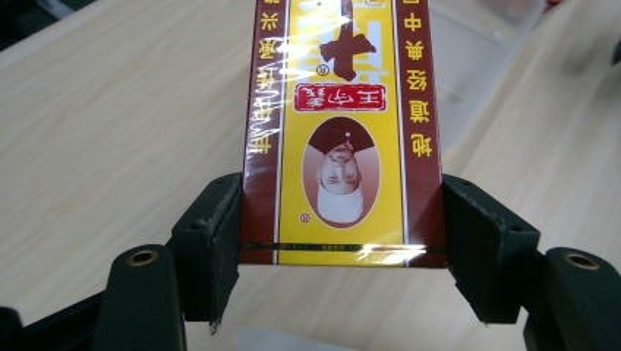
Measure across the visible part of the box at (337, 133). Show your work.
Actual size ≈ 5.8 cm
Edge pixels: (246, 133), (437, 133)
Size in pixels = 437 − 246 = 191 px
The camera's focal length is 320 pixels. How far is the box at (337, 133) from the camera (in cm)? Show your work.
Depth = focal length × actual size / size in pixels = 320 × 5.8 / 191 = 9.7 cm
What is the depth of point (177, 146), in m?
0.260
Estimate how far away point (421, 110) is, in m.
0.097
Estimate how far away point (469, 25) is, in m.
0.342
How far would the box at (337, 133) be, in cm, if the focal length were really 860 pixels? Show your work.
Depth = focal length × actual size / size in pixels = 860 × 5.8 / 191 = 26.1 cm
